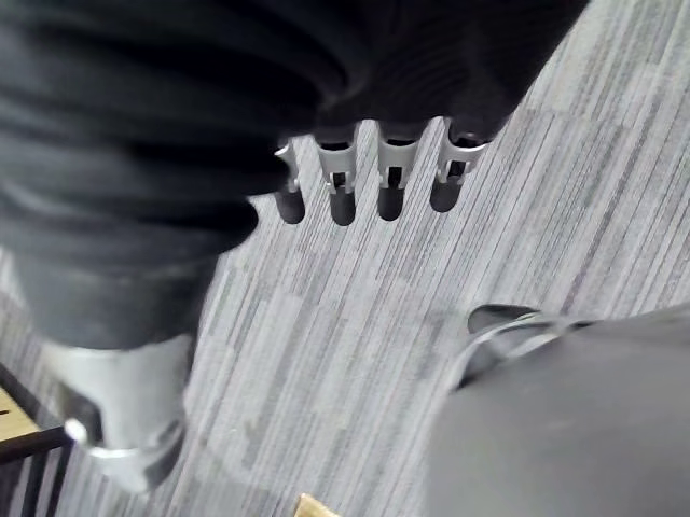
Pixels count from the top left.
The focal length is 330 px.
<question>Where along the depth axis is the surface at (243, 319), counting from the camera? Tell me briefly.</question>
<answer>Close to 702mm.</answer>
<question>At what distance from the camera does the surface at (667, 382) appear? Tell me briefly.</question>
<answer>I'd say 139mm.</answer>
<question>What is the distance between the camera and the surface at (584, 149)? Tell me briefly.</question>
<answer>The surface at (584, 149) sits about 505mm away.</answer>
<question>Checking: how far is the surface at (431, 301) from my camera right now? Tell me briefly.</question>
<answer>566mm or so.</answer>
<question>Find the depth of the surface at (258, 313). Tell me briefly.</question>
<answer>Estimated at 689mm.</answer>
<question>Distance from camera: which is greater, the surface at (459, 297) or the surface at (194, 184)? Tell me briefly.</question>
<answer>The surface at (459, 297), I'd say.</answer>
